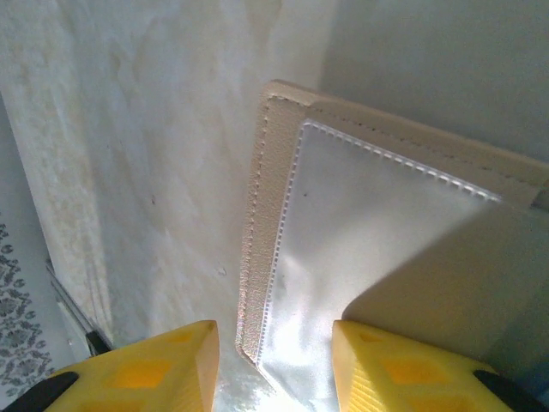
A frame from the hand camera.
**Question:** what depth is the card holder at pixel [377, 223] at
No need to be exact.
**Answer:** 0.08 m

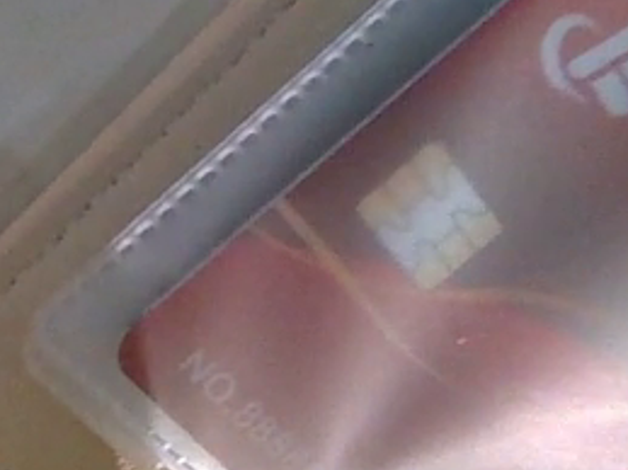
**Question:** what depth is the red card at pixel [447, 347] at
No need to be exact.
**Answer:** 0.09 m

